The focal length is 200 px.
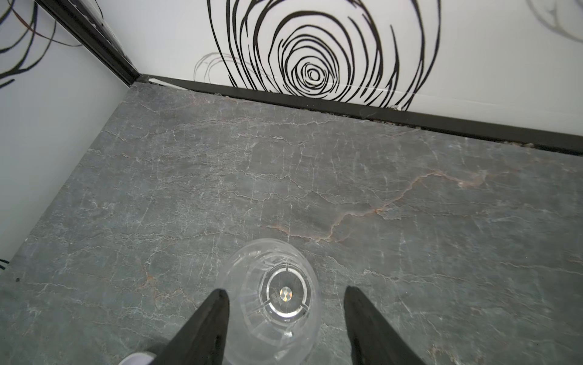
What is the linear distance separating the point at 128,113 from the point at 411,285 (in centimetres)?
52.5

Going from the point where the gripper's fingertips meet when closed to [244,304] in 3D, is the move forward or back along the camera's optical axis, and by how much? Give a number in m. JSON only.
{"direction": "forward", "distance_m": 0.139}

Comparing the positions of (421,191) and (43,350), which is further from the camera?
(43,350)

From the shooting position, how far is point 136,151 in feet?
1.176

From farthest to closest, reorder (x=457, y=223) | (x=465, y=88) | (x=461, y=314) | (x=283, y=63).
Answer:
(x=283, y=63), (x=465, y=88), (x=457, y=223), (x=461, y=314)

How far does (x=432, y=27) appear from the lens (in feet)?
0.706

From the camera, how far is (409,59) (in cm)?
24.9

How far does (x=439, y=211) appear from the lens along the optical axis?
227 millimetres

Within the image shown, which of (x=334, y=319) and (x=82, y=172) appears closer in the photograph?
(x=334, y=319)

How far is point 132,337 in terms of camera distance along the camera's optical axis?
0.807ft

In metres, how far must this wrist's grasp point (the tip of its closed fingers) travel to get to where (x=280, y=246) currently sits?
0.156

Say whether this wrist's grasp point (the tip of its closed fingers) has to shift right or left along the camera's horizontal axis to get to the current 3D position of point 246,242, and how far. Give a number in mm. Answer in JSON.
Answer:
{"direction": "left", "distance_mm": 47}

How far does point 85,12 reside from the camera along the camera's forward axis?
14.89 inches

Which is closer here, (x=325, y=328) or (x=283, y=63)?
(x=325, y=328)

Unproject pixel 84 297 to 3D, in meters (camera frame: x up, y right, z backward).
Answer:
(-0.149, -0.273, -0.278)

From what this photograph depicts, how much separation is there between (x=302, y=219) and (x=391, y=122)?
0.180m

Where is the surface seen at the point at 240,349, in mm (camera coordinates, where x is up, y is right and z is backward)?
(-169, -47, -218)

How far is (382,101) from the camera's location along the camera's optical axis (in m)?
0.308

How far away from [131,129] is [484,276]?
0.545 metres

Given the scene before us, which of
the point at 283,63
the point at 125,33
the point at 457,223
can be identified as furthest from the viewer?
the point at 125,33

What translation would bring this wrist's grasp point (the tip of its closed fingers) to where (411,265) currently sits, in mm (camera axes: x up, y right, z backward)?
(-32, 135, -120)

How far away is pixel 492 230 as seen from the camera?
211 mm

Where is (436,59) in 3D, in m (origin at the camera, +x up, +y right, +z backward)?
(0.133, 0.177, -0.238)

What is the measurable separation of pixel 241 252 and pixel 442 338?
0.713 feet

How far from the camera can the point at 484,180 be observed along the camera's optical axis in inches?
9.02

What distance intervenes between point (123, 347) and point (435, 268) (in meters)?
0.365

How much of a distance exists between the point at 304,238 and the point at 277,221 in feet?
0.131
